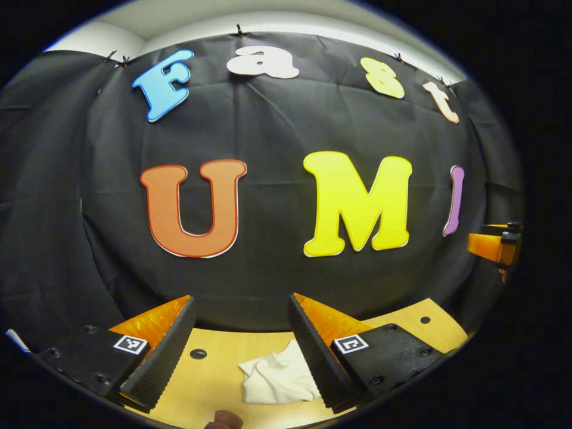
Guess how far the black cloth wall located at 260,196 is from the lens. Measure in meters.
0.258 m
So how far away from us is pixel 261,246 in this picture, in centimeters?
27.1 cm
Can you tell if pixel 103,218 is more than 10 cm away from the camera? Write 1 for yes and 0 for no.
1
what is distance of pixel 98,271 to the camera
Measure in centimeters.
22.8 cm
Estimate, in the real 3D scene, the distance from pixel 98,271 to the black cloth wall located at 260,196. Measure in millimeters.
378 mm
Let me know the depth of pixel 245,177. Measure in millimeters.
252 mm
